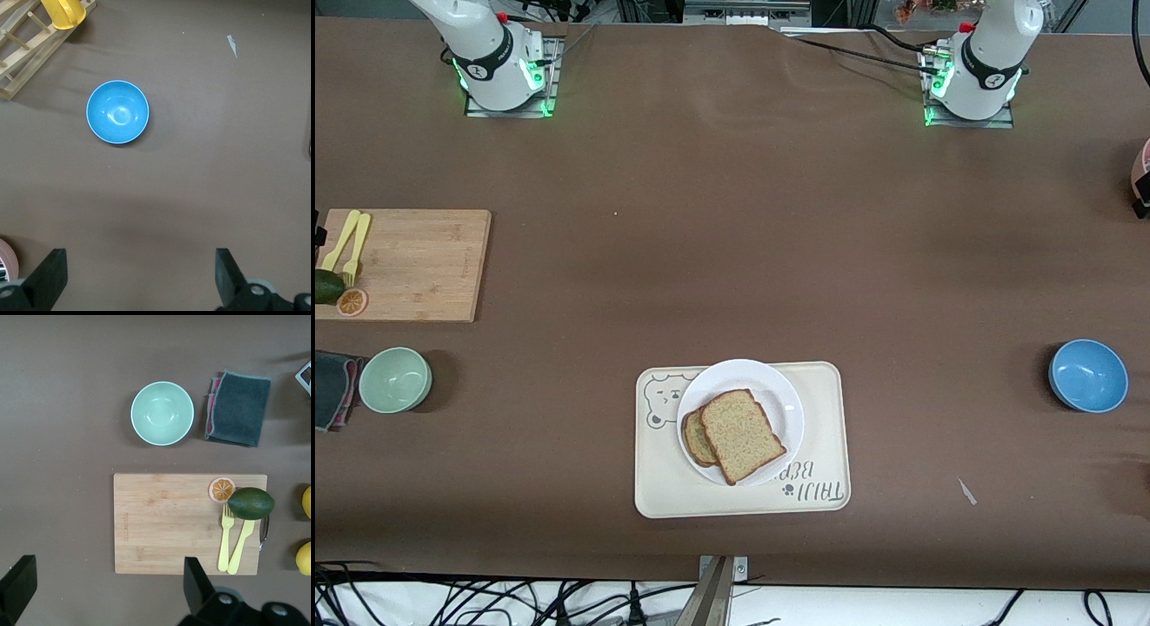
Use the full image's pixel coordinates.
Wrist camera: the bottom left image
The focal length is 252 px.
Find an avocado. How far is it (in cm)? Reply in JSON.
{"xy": [251, 503], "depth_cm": 48.4}
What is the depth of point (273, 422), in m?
0.524
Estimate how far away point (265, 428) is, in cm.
52.7
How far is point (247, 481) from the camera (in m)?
0.535
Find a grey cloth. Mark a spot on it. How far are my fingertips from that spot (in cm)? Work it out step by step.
Where the fingertips would meet: pixel (112, 563), depth ≈ 16.4 cm
Grey cloth: pixel (238, 407), depth ≈ 50.3 cm
Forward = object depth − fingertip depth = 50.3 − 16.4 = 33.9 cm
Right of the fingertips ≈ 23.1 cm
Down from the fingertips ≈ -18.8 cm
Distance = √(forward² + right² + down²) = √(33.9² + 23.1² + (-18.8)²) = 45.1 cm
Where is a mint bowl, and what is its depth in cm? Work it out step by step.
Location: (161, 412)
Opposite edges: (162, 381), (162, 445)
Apparent span = 445 − 381 = 64 px
Physical span ≈ 12.1 cm
Depth = focal length × physical span ÷ apparent span = 252 × 12.1 ÷ 64 = 47.6 cm
